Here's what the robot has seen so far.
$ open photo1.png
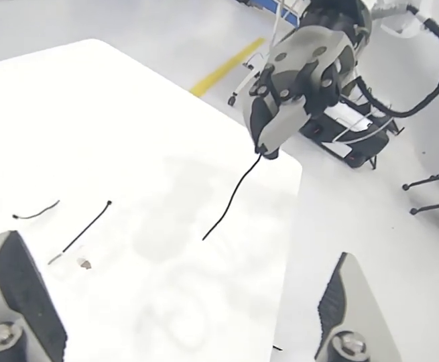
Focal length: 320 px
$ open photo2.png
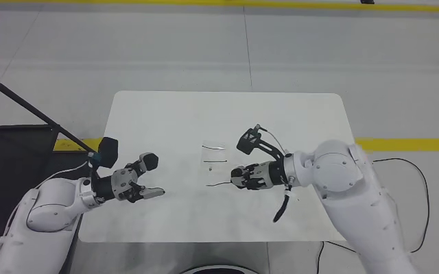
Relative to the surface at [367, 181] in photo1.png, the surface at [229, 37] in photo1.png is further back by 1.1 meters.
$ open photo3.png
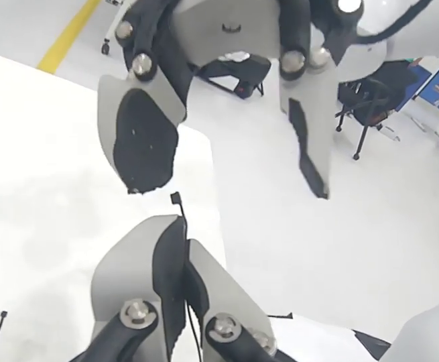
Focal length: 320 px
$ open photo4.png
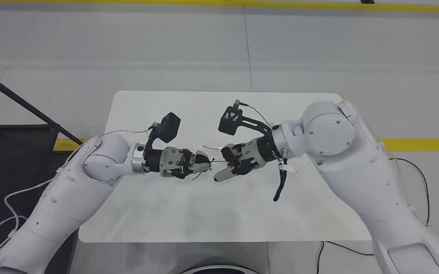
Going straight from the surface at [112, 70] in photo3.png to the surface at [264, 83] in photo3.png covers 1.6 meters.
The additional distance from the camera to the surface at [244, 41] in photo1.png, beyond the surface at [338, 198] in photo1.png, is 1.6 meters.
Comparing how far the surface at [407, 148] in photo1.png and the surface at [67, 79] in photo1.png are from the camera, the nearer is the surface at [67, 79] in photo1.png.
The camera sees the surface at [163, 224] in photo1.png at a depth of 0.4 meters.
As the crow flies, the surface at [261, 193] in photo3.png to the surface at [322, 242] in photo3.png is 0.4 meters.
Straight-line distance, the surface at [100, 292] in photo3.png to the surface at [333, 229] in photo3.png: 2.0 meters.
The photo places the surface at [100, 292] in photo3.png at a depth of 0.1 meters.
